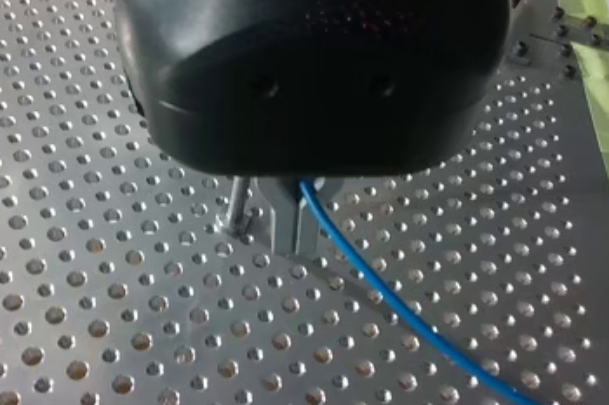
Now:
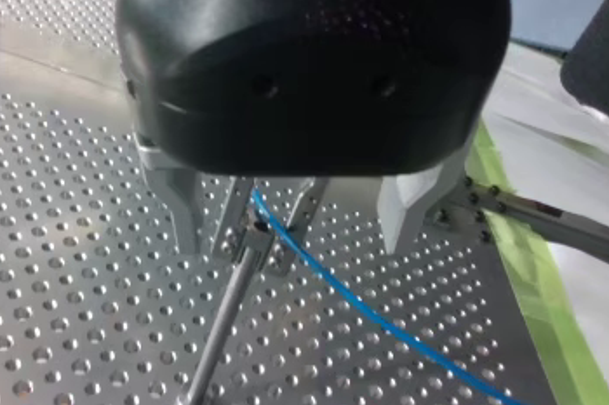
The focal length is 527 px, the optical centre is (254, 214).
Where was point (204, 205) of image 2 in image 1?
hidden
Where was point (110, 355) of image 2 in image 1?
[156, 183]
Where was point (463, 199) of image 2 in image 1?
[549, 31]
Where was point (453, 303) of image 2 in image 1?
[521, 139]
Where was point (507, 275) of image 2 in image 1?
[590, 111]
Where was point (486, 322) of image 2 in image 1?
[557, 159]
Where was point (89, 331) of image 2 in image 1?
[136, 162]
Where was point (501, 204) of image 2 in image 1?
[596, 37]
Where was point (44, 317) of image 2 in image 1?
[94, 149]
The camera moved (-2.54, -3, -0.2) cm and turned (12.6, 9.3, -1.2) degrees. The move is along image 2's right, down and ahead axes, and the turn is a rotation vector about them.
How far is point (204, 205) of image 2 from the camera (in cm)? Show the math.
In image 1: hidden, so can't triangulate
Depth ≈ 39.3 cm
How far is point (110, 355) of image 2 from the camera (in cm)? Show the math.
In image 1: (156, 183)
Lens distortion: small
Without the rotation = (156, 183) rotated by (-12.6, -9.3, 1.2) degrees = (61, 298)
Shift in y = 298 - 355 = -57 px
Pixels from centre = 298 - 214 = 84 px
Depth = (focal length × move down - pixels from centre × move ahead) / shift = (527 × (-3) - 84 × (-0.2)) / (-57) = (-1581 - (-16.8)) / (-57) = -1564.2 / (-57) = 27.4 cm
